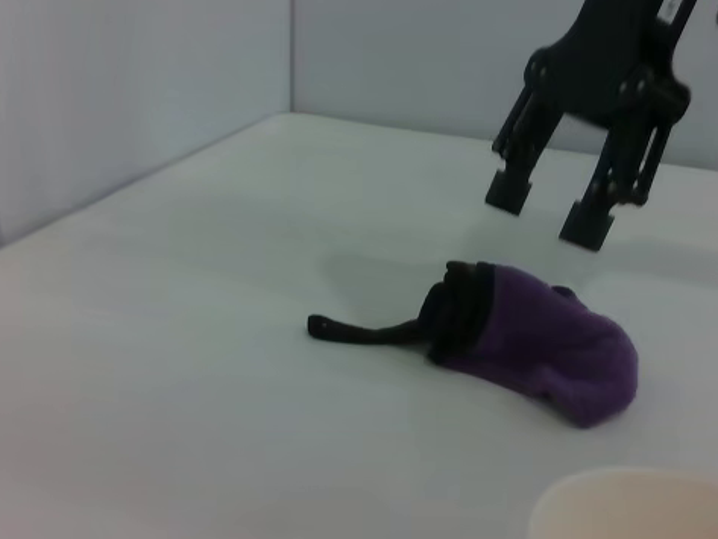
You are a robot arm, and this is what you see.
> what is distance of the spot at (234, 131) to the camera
It's 0.809 m away.
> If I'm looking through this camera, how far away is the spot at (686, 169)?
Depth: 0.787 m.
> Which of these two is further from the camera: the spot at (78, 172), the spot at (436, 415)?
The spot at (78, 172) is further away.
